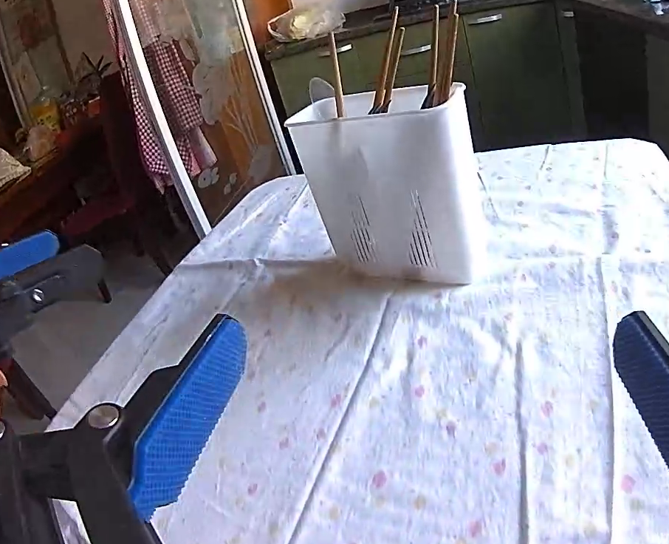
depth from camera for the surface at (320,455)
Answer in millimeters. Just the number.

283

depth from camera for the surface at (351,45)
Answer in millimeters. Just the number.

1756

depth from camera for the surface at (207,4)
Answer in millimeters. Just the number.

1457

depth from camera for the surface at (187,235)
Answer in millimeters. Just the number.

2407

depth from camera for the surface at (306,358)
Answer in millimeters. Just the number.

364

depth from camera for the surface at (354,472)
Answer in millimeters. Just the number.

265

